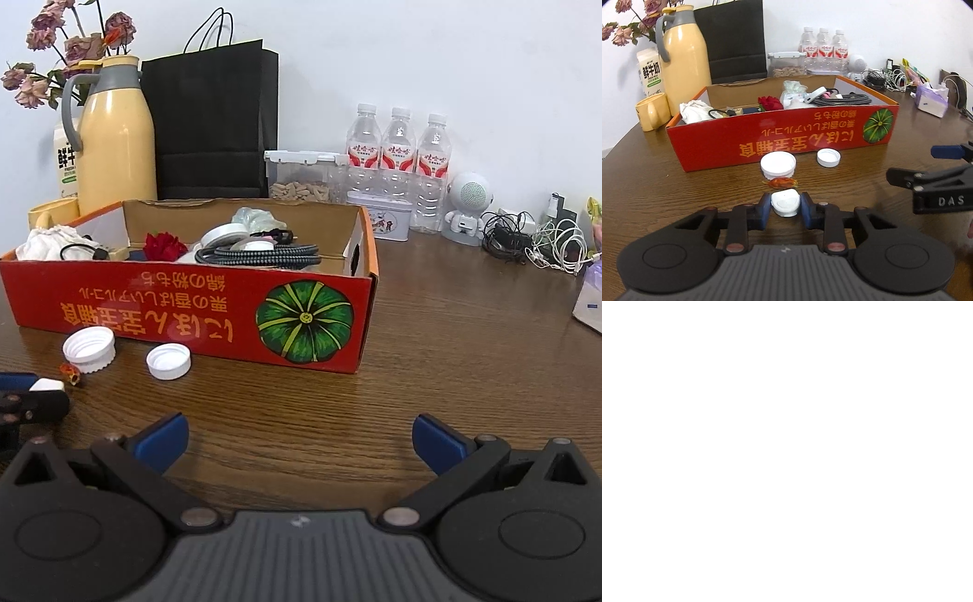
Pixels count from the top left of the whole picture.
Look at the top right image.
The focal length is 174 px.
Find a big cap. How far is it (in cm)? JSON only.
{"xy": [778, 165], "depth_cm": 19.8}
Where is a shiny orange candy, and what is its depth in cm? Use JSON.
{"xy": [780, 182], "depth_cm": 18.2}
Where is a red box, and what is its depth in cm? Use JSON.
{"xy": [787, 141], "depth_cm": 21.6}
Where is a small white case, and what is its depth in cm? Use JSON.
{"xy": [785, 203], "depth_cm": 14.3}
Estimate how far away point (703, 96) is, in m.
0.324
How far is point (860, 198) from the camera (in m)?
0.172
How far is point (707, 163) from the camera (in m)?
0.211
